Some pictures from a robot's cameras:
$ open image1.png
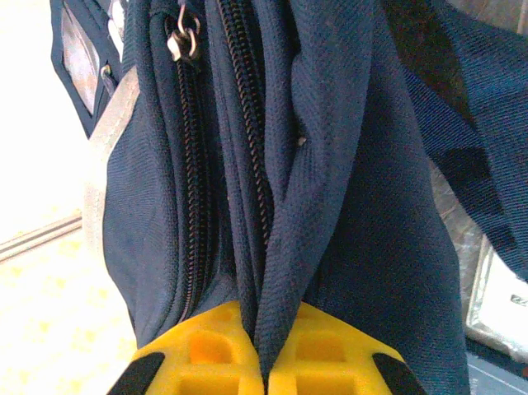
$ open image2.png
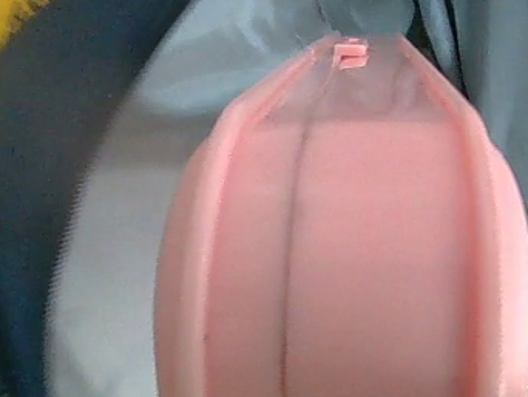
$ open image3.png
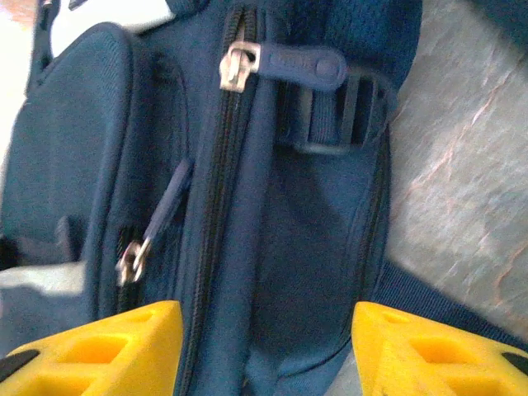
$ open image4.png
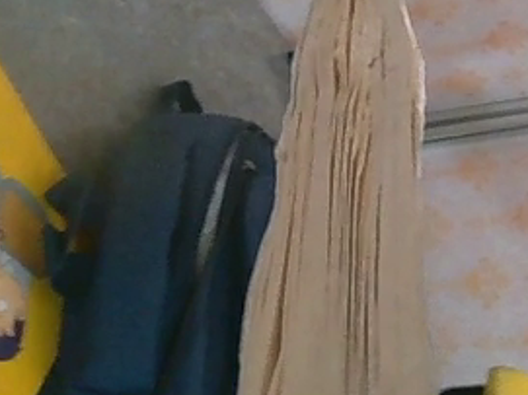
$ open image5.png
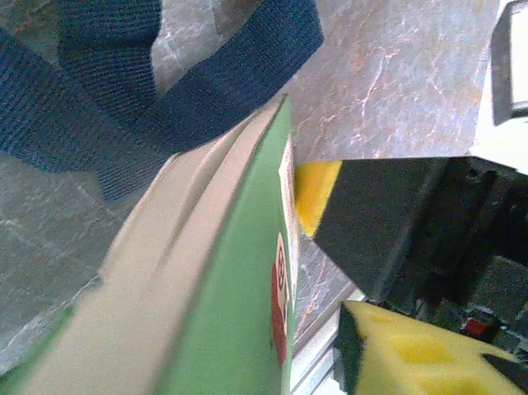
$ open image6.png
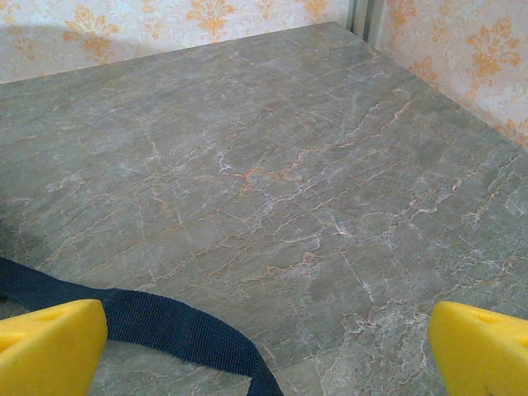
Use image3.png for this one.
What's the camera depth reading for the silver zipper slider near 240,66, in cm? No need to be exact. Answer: 11
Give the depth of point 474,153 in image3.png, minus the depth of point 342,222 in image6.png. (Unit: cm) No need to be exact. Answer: -6
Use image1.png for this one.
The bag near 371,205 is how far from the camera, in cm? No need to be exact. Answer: 9
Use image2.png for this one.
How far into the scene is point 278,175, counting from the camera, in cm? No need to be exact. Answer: 6
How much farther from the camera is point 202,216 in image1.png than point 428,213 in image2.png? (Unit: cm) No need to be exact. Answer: 4
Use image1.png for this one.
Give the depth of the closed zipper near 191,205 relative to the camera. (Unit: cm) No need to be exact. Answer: 10
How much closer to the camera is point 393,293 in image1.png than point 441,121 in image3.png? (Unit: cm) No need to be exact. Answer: 7
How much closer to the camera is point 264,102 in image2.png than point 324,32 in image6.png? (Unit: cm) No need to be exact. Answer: 36
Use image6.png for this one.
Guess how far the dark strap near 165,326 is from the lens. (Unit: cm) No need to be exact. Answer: 16
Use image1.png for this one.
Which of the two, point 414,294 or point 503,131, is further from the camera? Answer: point 503,131
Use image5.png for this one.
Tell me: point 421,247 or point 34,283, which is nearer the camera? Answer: point 34,283
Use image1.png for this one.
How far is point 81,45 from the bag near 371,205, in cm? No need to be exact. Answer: 30
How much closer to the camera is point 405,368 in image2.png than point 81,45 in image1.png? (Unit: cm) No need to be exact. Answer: 23
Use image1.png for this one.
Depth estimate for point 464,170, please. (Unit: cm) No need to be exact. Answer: 13
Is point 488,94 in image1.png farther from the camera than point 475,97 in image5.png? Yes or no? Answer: no
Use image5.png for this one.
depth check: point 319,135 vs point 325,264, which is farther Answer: point 325,264
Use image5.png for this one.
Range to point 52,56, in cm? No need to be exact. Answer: 8
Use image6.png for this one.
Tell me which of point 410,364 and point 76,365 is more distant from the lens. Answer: point 410,364
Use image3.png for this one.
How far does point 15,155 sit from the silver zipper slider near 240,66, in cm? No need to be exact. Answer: 15
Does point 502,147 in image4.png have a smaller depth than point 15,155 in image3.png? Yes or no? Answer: no
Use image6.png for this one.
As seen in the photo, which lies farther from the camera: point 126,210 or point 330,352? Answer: point 126,210
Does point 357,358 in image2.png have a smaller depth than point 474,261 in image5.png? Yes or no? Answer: yes
